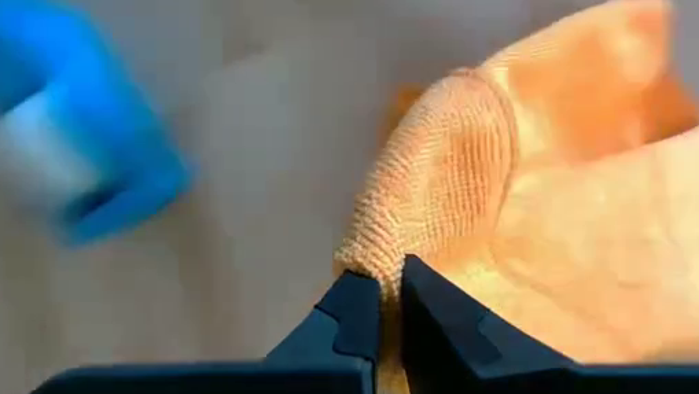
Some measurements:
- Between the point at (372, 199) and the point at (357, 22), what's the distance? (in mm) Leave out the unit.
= 169
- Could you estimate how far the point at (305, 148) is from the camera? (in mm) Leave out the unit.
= 252
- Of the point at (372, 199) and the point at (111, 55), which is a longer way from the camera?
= point at (111, 55)
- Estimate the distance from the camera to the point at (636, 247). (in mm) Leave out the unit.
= 220
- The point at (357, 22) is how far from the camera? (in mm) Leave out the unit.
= 245
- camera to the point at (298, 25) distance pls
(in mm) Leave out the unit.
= 245
